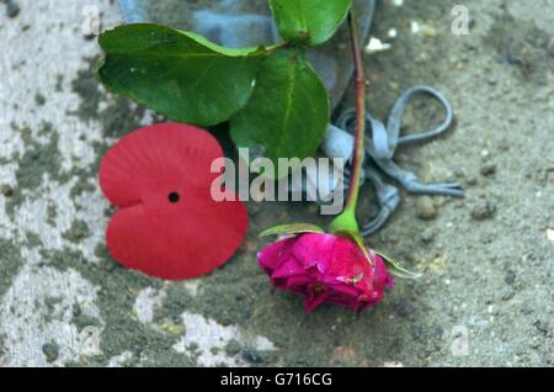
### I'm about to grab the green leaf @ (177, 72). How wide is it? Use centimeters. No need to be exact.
3 centimetres.

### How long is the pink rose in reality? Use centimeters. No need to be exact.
4 centimetres.

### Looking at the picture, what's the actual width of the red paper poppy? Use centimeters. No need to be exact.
5 centimetres.

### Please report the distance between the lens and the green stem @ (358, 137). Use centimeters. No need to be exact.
49 centimetres.

